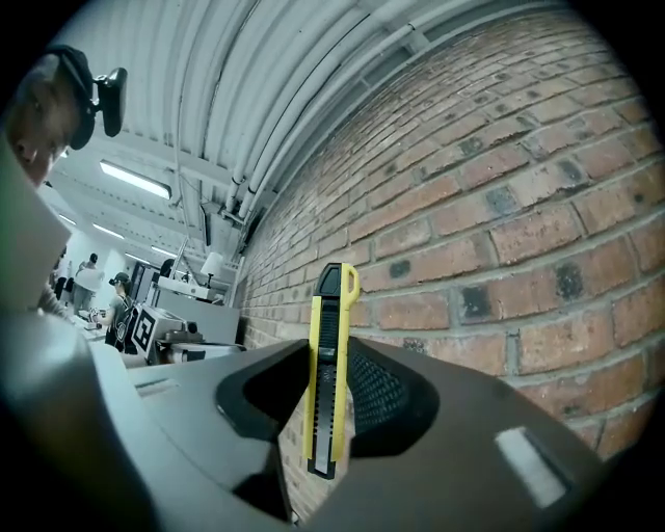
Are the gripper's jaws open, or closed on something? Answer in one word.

Closed

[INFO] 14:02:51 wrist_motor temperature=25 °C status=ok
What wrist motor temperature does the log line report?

25 °C

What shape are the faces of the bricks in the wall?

Rectangular

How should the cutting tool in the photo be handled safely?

Hold it by its handle and keep the blade retracted when it isn't in use.

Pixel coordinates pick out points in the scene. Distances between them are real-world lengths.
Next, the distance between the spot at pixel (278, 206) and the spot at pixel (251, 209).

The distance of the spot at pixel (278, 206) from the spot at pixel (251, 209) is about 18.9 inches.

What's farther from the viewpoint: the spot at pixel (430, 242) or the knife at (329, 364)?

Between the spot at pixel (430, 242) and the knife at (329, 364), the object deeper in the scene is the spot at pixel (430, 242).

